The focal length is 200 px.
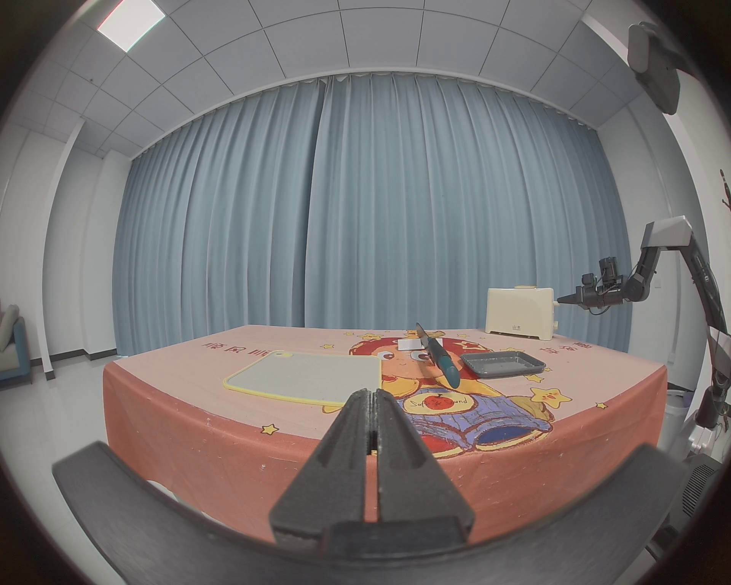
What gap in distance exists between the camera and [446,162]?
1.172 metres

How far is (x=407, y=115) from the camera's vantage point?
3.946 feet

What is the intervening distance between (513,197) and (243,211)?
1982mm

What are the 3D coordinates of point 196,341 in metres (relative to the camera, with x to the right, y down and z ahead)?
(-0.486, 0.143, 0.453)

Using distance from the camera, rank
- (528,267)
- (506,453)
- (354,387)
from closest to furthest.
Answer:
1. (506,453)
2. (354,387)
3. (528,267)

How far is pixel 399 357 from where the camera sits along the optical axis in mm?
425

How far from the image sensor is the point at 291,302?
3.945 feet

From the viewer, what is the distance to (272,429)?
0.577 feet

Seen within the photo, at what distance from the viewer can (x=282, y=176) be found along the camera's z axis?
4.037ft

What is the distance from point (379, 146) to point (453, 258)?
0.923 meters

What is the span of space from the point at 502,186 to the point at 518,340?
1.239m

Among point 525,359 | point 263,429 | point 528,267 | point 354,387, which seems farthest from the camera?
point 528,267

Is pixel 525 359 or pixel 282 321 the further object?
pixel 282 321

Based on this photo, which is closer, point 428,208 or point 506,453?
point 506,453

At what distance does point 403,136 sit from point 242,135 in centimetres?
137.4

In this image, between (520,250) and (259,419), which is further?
(520,250)

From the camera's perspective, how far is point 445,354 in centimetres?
28.4

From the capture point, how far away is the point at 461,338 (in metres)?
0.560

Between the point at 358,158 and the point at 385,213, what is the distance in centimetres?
46.9

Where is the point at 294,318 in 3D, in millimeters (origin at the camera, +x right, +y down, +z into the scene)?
(-449, 167, 1214)

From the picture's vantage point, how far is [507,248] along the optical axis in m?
1.163

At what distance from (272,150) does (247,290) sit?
1.095 meters

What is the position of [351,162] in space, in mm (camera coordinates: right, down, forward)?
(-88, -892, 1207)
